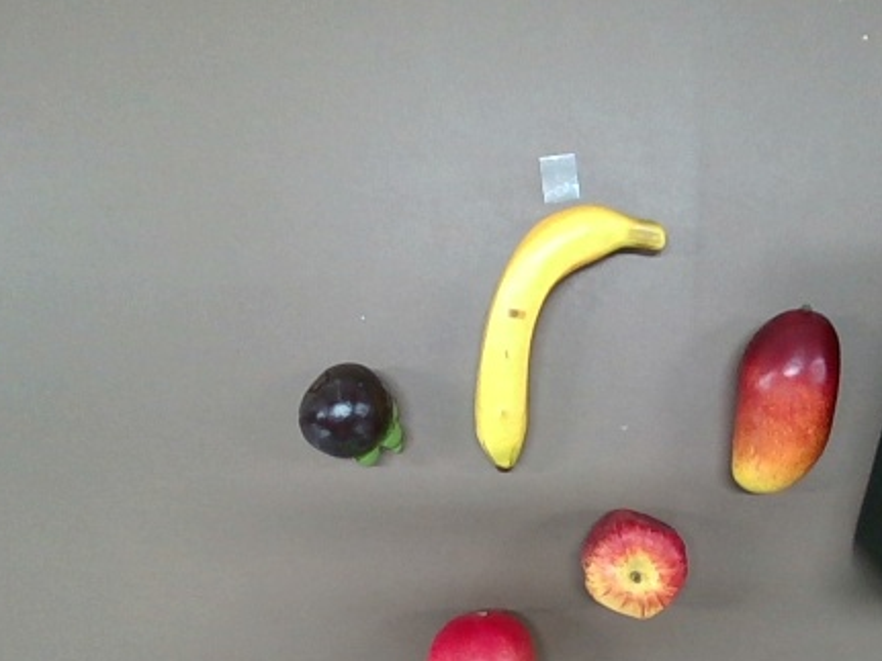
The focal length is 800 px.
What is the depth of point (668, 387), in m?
0.55
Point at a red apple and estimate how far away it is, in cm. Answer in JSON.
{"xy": [633, 553], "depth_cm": 50.4}
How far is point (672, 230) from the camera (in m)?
0.53
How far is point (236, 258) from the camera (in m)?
0.54
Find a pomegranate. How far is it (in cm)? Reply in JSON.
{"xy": [481, 653], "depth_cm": 52.1}
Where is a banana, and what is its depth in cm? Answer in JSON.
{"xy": [582, 234], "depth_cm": 50.2}
